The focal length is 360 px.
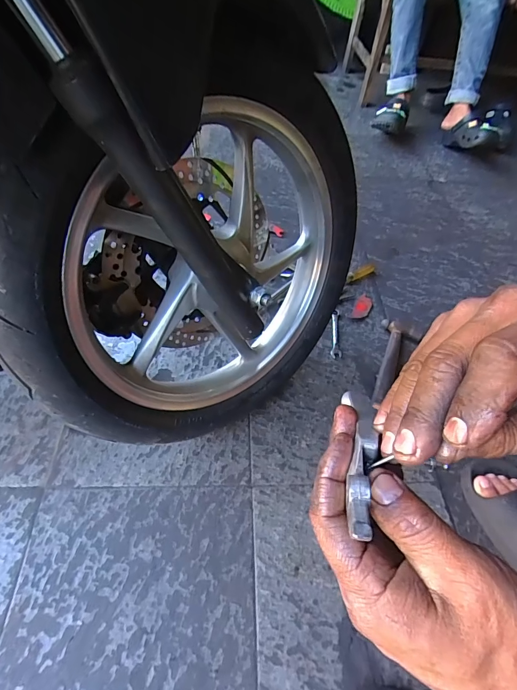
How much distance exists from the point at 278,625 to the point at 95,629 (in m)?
0.221

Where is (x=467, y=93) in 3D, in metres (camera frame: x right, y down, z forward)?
(0.704, -0.846, 1.218)

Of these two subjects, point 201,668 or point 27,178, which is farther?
point 201,668

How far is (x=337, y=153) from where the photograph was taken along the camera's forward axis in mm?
480

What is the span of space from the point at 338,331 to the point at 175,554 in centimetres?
48.3

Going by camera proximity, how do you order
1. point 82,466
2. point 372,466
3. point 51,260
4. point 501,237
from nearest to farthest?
point 372,466 → point 51,260 → point 82,466 → point 501,237

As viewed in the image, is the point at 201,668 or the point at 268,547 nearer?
the point at 201,668

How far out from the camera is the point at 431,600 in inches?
6.20

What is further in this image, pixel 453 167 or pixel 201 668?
pixel 453 167

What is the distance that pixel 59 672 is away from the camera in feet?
1.347

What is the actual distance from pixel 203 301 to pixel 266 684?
1.492ft

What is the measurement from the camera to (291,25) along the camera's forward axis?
34.4 cm

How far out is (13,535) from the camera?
19.20 inches

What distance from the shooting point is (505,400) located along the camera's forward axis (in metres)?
0.147

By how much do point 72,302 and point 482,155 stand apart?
4.800 feet

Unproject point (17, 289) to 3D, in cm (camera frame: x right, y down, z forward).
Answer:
(-19.9, -4.6, 29.9)

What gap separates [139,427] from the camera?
44.5 centimetres

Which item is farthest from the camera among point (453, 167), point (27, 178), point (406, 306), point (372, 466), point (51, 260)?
point (453, 167)

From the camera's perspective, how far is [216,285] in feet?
1.216

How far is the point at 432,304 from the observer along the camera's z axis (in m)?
0.806

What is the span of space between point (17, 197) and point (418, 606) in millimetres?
356

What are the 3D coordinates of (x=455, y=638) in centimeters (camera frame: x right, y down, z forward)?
(8.0, 11.8, 14.6)

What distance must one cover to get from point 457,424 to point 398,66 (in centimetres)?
152.4
